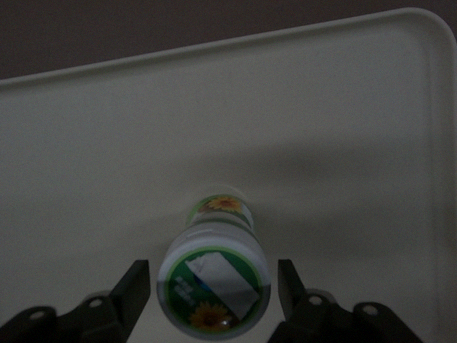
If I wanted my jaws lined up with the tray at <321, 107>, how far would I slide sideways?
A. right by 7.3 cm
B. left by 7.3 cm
A
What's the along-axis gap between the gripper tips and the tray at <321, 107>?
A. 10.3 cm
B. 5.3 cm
B
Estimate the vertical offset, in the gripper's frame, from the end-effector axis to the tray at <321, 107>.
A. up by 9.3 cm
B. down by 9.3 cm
A
